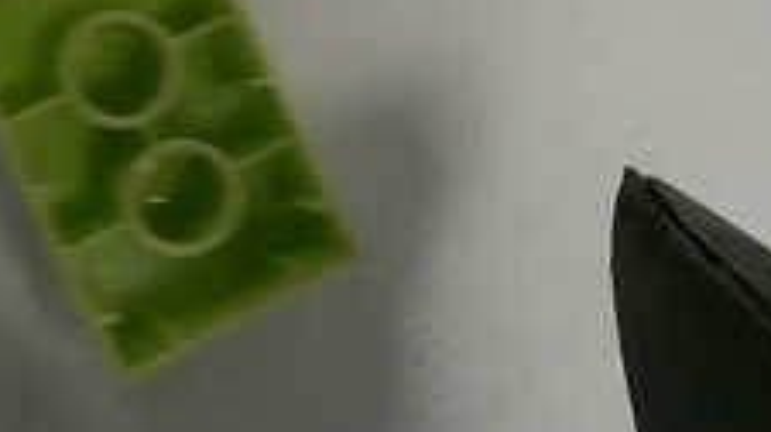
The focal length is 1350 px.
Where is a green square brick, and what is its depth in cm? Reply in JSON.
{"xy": [111, 56], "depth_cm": 15.2}
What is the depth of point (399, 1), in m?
0.184
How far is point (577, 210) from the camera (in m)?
0.190
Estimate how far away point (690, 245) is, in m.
0.122
